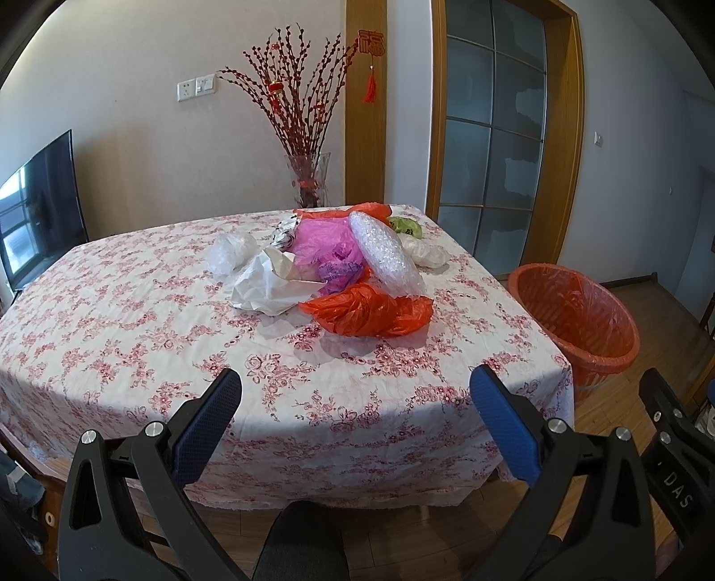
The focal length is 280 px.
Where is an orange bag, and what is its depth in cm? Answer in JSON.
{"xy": [361, 311], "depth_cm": 25.6}
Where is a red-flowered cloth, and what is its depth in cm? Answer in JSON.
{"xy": [128, 327], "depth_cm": 27.5}
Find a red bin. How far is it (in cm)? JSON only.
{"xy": [592, 327], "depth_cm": 41.5}
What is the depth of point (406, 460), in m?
0.278
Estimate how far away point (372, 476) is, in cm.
30.2
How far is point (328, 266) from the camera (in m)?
0.324
